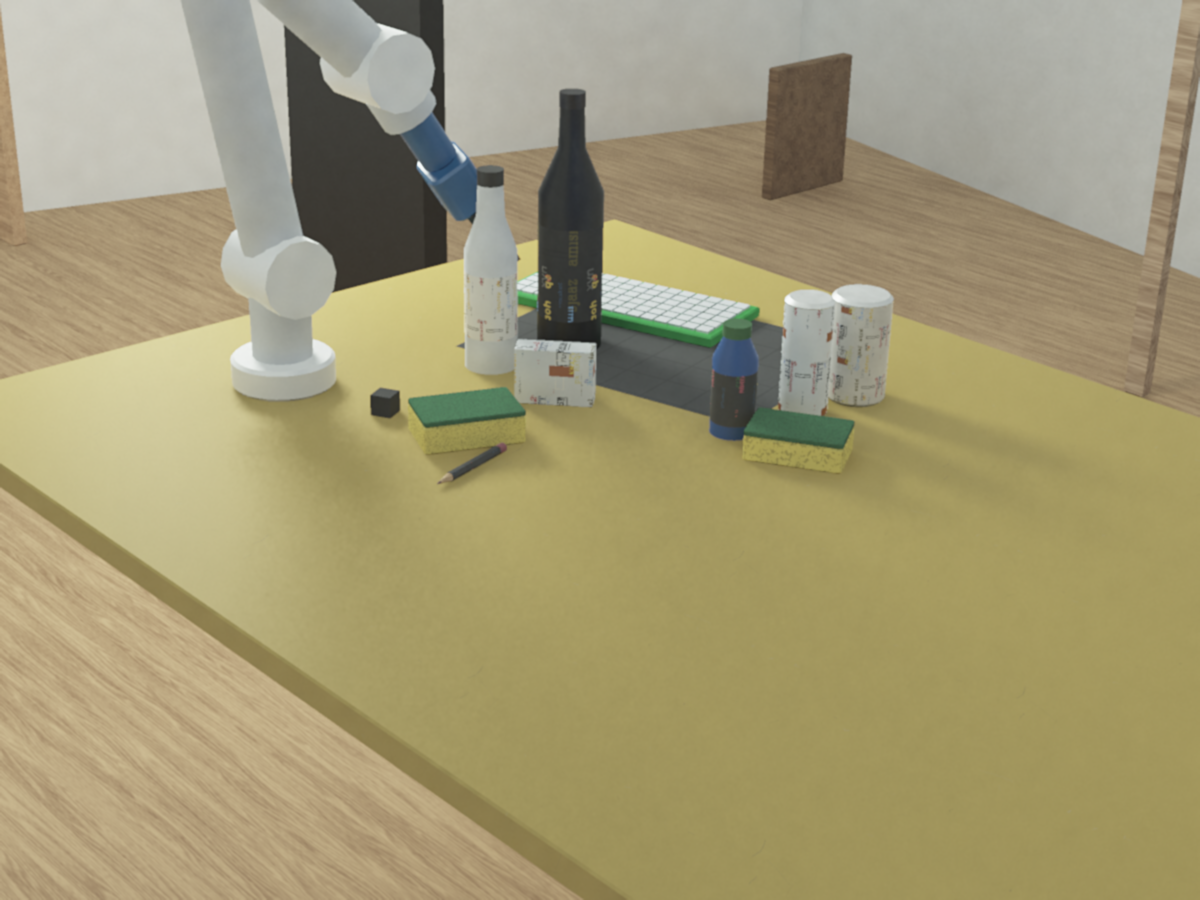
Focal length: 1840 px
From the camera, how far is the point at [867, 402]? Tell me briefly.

2.01 m or so.

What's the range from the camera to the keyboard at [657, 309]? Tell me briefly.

Estimated at 2.24 m.

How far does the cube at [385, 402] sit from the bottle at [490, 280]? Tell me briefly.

I'd say 0.19 m.

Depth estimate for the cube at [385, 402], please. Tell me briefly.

The depth is 1.96 m.

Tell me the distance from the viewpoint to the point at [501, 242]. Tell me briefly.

2.03 m, roughly.

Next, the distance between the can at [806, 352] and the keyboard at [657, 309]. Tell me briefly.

They're about 0.34 m apart.

